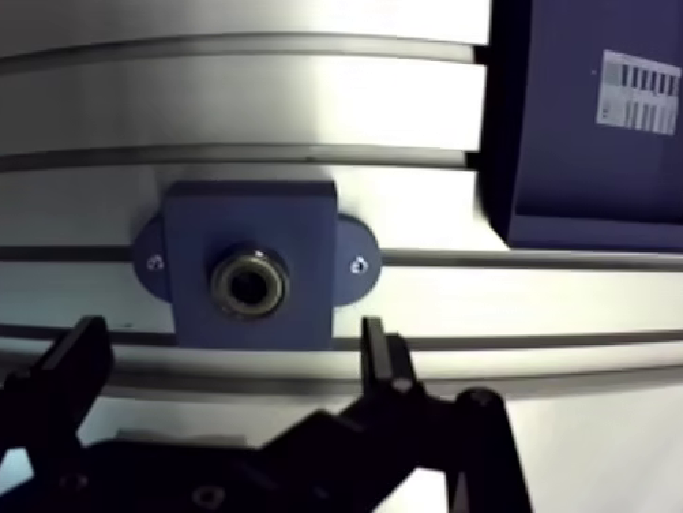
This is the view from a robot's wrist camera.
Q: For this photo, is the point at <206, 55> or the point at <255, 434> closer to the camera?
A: The point at <206, 55>
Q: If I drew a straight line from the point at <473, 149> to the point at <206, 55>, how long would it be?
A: 12.7 centimetres
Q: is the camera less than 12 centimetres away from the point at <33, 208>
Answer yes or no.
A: No
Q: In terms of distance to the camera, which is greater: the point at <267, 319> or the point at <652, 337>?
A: The point at <652, 337>
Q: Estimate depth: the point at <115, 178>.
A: 23.0 centimetres
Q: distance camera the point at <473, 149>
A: 23.3 centimetres
